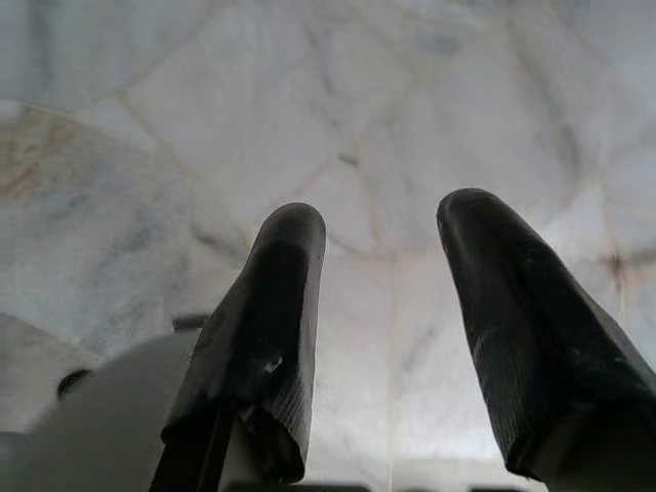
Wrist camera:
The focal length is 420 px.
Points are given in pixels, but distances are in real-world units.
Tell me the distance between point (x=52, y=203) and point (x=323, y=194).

41.9 cm

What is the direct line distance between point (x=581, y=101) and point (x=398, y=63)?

30.7 cm

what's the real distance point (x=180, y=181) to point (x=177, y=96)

13.7 cm

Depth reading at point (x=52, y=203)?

64.0 cm

